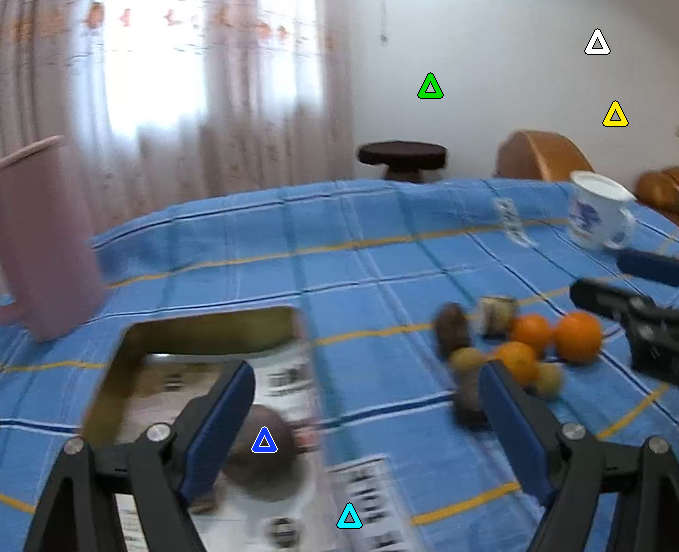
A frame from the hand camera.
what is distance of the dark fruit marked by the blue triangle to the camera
5.9 in
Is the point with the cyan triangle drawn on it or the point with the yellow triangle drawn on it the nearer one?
the point with the cyan triangle drawn on it
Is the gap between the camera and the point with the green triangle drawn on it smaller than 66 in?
no
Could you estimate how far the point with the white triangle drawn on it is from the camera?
56.3 in
